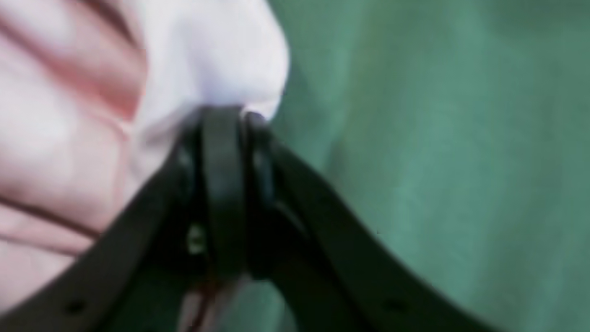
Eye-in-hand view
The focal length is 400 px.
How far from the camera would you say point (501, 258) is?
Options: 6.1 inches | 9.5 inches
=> 6.1 inches
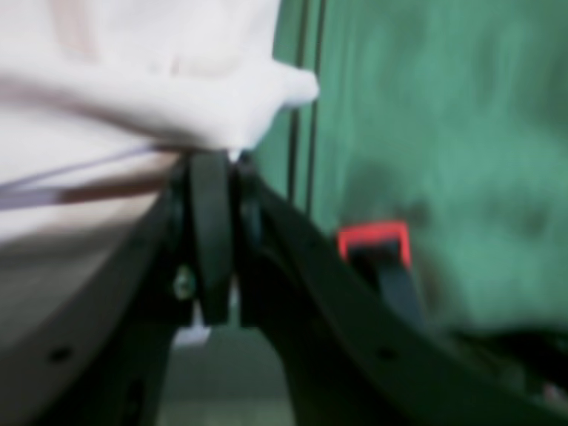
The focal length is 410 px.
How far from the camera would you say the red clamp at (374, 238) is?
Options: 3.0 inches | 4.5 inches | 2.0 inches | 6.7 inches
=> 6.7 inches
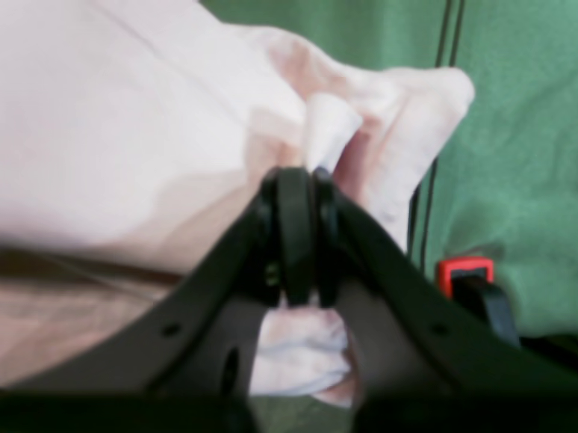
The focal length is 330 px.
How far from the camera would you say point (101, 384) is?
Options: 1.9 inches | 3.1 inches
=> 1.9 inches
